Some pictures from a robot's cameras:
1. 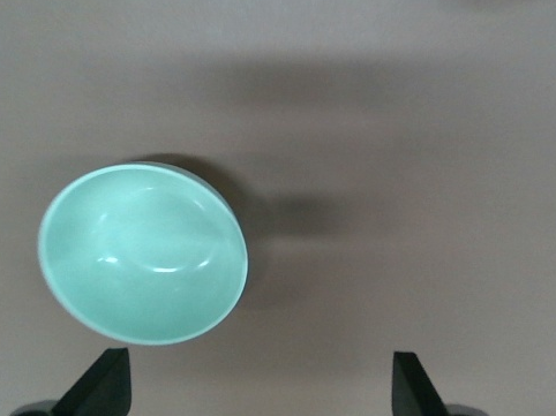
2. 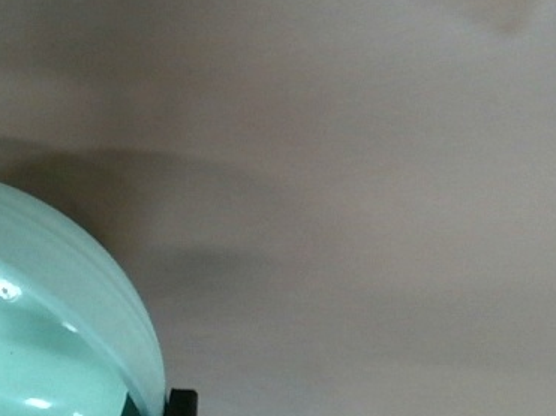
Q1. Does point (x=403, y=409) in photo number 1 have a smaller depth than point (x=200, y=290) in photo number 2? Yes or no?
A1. yes

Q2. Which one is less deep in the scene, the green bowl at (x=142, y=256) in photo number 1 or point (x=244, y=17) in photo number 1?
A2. point (x=244, y=17) in photo number 1

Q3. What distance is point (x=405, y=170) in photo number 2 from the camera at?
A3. 18.9 centimeters

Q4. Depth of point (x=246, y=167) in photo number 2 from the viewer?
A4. 18.4 centimeters

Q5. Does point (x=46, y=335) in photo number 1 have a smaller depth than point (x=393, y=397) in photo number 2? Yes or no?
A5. no

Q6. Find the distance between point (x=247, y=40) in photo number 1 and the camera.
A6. 29.7 centimeters

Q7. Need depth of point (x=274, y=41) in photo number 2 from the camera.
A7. 16.7 centimeters

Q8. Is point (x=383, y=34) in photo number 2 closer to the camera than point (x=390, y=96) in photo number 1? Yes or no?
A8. yes

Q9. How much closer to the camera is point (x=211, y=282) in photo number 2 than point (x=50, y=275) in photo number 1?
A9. 10.1 centimeters

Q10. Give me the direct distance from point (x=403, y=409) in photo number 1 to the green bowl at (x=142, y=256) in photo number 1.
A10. 26.1 centimeters

